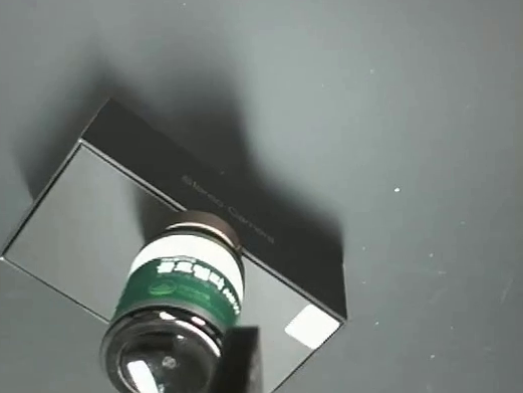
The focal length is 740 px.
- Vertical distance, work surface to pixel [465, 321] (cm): 0.0
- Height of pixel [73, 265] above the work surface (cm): 7.9
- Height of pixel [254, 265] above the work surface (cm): 7.9
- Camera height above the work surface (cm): 47.3
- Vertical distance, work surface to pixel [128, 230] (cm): 7.9
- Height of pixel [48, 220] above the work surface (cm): 7.9
